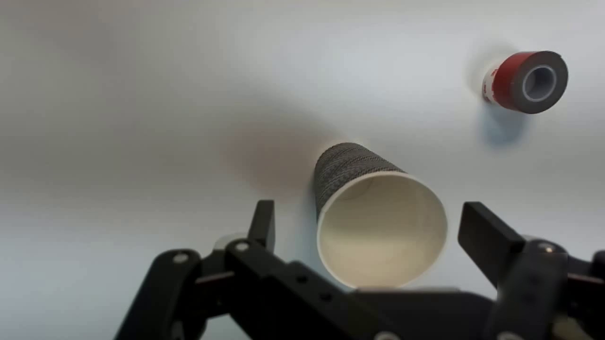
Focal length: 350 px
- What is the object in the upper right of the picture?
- It is a small roll of grey tape with a red outer side.
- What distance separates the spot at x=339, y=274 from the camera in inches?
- 9.3 in
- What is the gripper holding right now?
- Nothing, its jaws are open.
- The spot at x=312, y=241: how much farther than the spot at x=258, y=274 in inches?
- 11.0 in
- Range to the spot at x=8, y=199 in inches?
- 13.1 in
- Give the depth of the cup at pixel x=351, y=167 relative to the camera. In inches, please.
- 9.4 in
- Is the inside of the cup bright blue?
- No, it is off-white.
